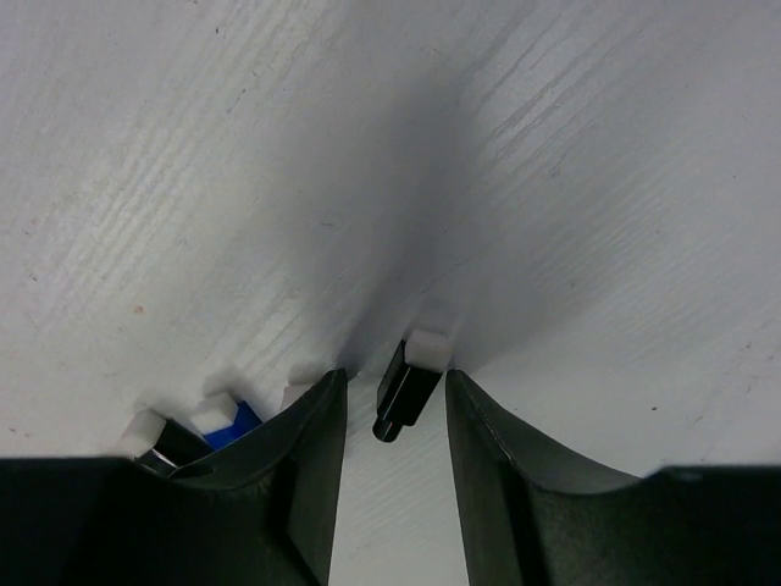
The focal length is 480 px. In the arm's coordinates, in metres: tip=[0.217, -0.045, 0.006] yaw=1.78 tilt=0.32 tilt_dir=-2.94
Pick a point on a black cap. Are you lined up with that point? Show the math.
Black cap: pixel (404, 387)
Spot straight below the gripper: (395, 358)
Error right in the image ≈ 0.003 m
Error up in the image ≈ -0.003 m
Image right, in the arm's axes = (cos(yaw), sin(yaw)) = (cos(1.78), sin(1.78)) = (-0.208, 0.978)
Image up, in the arm's axes = (-sin(yaw), cos(yaw)) = (-0.978, -0.208)
Move = error right × image right + error up × image up = 0.003 × (-0.208, 0.978) + (-0.003) × (-0.978, -0.208) = (0.002, 0.004) m
Target = tip + move = (0.217, -0.045) + (0.002, 0.004) = (0.219, -0.041) m
Distance to move = √(0.002² + 0.004²) = 0.004 m
Lined up (within 0.02 m)? 0.004 < 0.02, so yes
